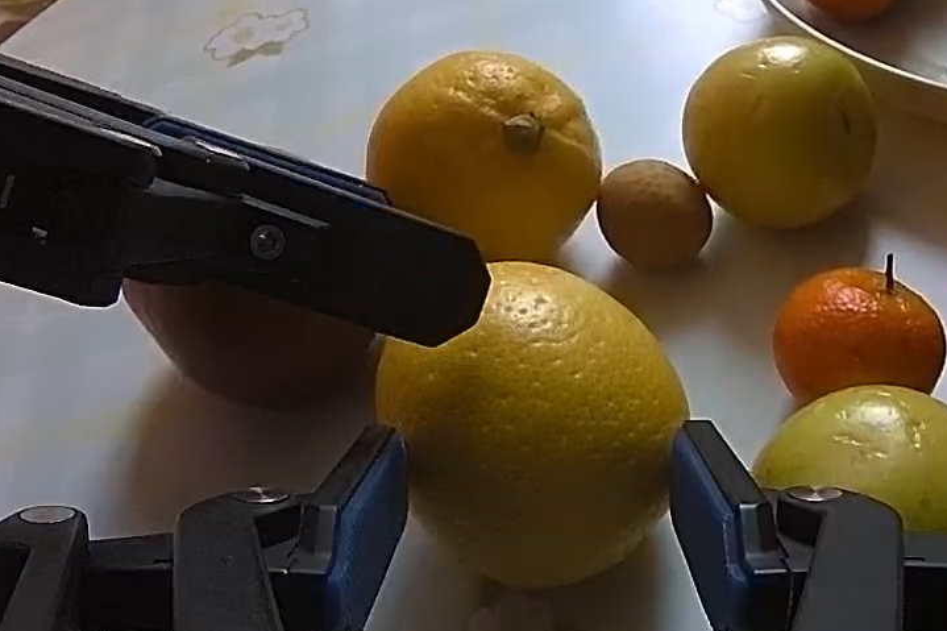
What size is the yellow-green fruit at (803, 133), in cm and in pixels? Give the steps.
Real size ≈ 4.7 cm
Opposite edges: (682, 133), (876, 133)
Size in the image = 876 − 682 = 194 px
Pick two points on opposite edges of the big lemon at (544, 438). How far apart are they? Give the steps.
Real size ≈ 4.1 cm
Opposite edges: (466, 331), (627, 553)
Size in the image = √((627 − 466)² + (553 − 331)²) = 274 px
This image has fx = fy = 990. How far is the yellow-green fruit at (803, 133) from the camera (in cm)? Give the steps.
Distance from the camera = focal length × real size ÷ size in the image = 990 × 4.7 ÷ 194 = 24.0 cm
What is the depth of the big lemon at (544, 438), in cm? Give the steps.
Distance from the camera = focal length × real size ÷ size in the image = 990 × 4.1 ÷ 274 = 14.8 cm
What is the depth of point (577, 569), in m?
0.142
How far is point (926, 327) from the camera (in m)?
0.180
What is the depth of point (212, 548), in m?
0.087
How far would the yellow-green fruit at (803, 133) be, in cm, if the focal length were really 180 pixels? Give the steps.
Distance from the camera = focal length × real size ÷ size in the image = 180 × 4.7 ÷ 194 = 4.4 cm
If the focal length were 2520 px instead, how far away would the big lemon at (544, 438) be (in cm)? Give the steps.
Distance from the camera = focal length × real size ÷ size in the image = 2520 × 4.1 ÷ 274 = 37.7 cm
